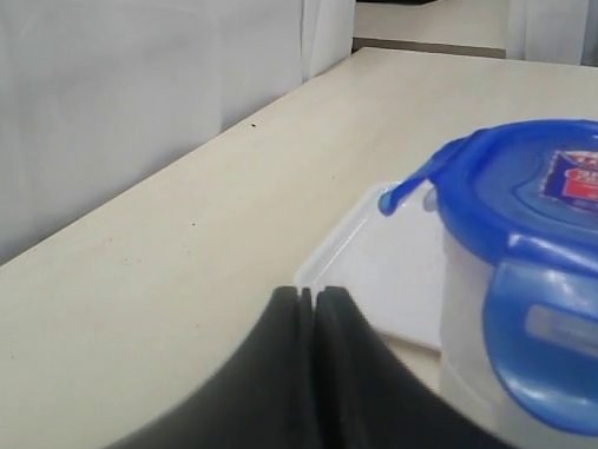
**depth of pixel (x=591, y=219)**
11.8 cm

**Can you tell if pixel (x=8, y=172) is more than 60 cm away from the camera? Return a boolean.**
false

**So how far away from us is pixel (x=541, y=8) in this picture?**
89.7 cm

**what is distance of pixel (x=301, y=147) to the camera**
61.2 cm

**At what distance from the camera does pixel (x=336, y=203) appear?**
50.1 cm

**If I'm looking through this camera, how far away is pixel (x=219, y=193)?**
52.3 cm

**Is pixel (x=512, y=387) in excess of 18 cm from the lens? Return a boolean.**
false

